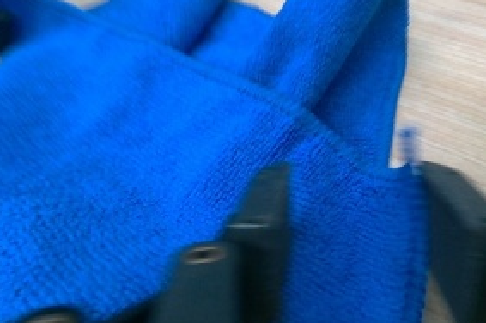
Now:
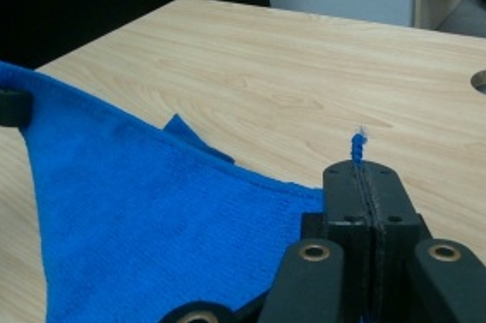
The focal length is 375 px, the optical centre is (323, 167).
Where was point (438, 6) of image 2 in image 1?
out of view
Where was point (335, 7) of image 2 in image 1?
out of view
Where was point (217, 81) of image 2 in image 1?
out of view
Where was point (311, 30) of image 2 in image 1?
out of view
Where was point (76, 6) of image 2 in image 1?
out of view
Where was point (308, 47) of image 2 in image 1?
out of view
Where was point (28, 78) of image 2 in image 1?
moved
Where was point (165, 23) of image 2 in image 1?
out of view
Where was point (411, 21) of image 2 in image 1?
out of view
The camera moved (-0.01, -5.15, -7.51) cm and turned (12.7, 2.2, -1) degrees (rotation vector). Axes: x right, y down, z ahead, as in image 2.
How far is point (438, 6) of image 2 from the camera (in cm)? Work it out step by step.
Match in image 1: out of view, so can't triangulate
Depth ≈ 164.1 cm
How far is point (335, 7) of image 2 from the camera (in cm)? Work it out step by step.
Match in image 1: out of view, so can't triangulate
Depth ≈ 170.4 cm
